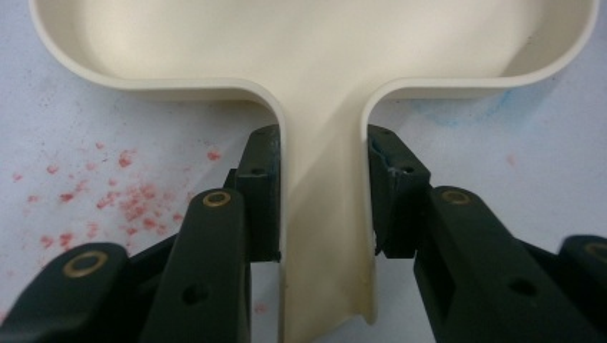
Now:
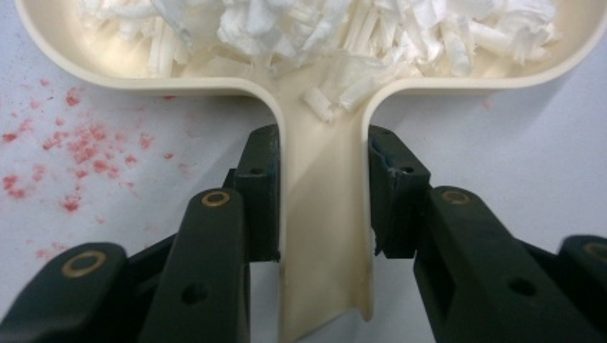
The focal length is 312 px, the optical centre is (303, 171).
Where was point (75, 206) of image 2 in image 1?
hidden
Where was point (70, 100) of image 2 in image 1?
[122, 162]
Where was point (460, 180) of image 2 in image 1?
hidden
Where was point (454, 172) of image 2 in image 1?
hidden
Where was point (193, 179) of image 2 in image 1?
hidden
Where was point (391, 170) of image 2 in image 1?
on the gripper
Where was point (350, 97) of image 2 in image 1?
moved
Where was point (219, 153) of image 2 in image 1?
hidden
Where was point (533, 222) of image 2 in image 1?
hidden
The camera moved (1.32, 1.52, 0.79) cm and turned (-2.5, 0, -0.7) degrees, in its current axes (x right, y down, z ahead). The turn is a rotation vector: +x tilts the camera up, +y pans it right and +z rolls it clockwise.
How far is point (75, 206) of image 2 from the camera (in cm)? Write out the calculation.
In image 1: hidden, so can't triangulate
Estimated depth ≈ 10.6 cm
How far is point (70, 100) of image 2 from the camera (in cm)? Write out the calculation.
In image 1: (122, 162)
Lens distortion: small
Corrected for the turn = (122, 162) rotated by (2.5, 0, 0.7) degrees = (122, 146)
Disparity in x = 122 - 70 = 52 px
Pixels from centre = 122 - 303 = -181 px
Depth = (focal length · move right - pixels from centre · move ahead) / disparity = (312 · 1.32 - (-181) · 0.79) / 52 = (411.84 - (-142.99)) / 52 = 554.83 / 52 = 10.7 cm
